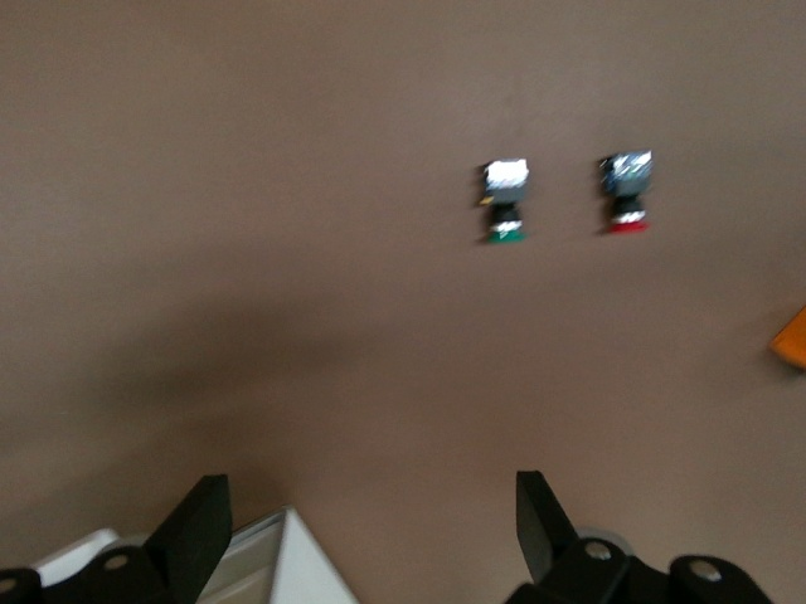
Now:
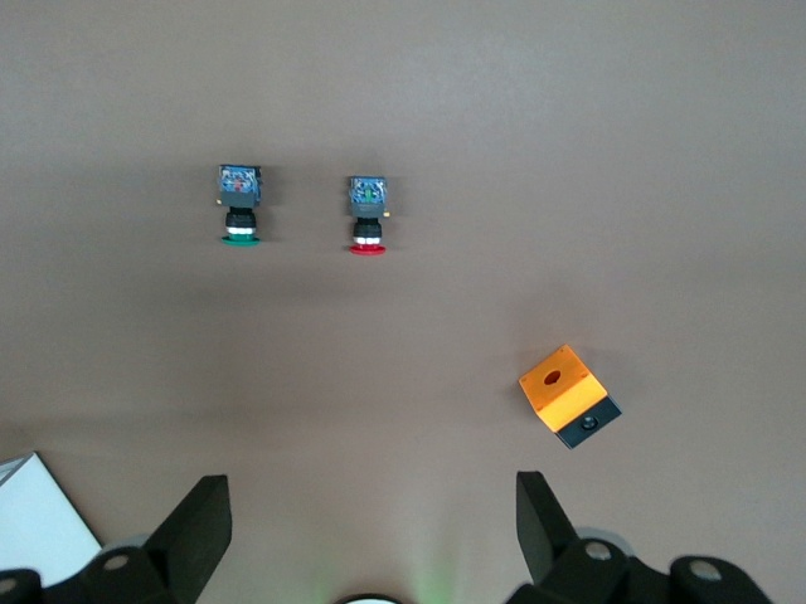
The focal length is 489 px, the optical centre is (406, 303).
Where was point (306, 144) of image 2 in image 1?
[569, 129]
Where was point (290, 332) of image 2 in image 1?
[552, 326]
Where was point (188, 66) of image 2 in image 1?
[457, 67]
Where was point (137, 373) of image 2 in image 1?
[398, 395]
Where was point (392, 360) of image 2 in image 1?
[651, 340]
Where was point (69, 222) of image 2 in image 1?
[336, 242]
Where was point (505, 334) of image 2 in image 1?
[759, 294]
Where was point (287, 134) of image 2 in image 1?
[551, 121]
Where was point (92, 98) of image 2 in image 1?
[364, 113]
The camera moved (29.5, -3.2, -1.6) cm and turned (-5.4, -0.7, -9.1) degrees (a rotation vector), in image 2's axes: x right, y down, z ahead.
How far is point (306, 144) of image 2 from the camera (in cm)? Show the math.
In image 1: (569, 129)
Lens distortion: small
With the camera's turn undone = (569, 129) rotated by (5.4, 0.7, 9.1) degrees = (612, 105)
Parallax in x = 612 - 306 = 306 px
Pixels from centre = 612 - 406 = 206 px
Depth = (focal length * move right - pixels from centre * move ahead) / parallax = (489 * 29.5 - 206 * (-1.6)) / 306 = (14425.5 - (-329.6)) / 306 = 14755.1 / 306 = 48.2 cm
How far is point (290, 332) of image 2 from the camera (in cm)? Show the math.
In image 1: (552, 326)
Lens distortion: small
With the camera's turn undone = (552, 326) rotated by (5.4, 0.7, 9.1) degrees = (556, 303)
Parallax in x = 556 - 290 = 266 px
Pixels from centre = 556 - 406 = 150 px
Depth = (focal length * move right - pixels from centre * move ahead) / parallax = (489 * 29.5 - 150 * (-1.6)) / 266 = (14425.5 - (-240)) / 266 = 14665.5 / 266 = 55.1 cm
